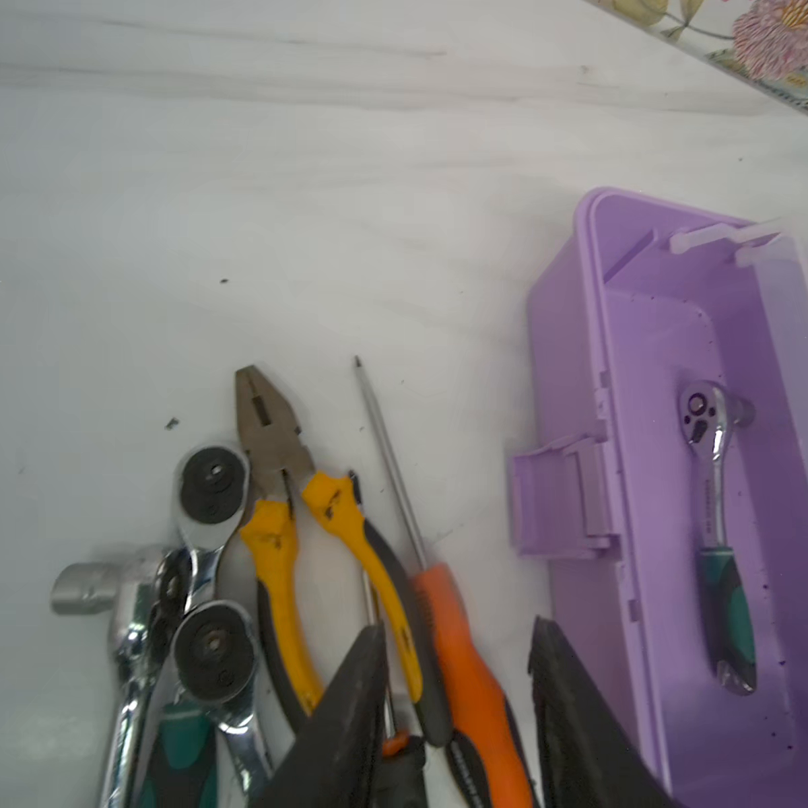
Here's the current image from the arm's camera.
In the photo, the orange screwdriver at <484, 750> appears, relative to the pliers at <282, 469>, more to the right.
The orange screwdriver at <484, 750> is the target; the vertical direction the pliers at <282, 469> needs to travel in the image is down.
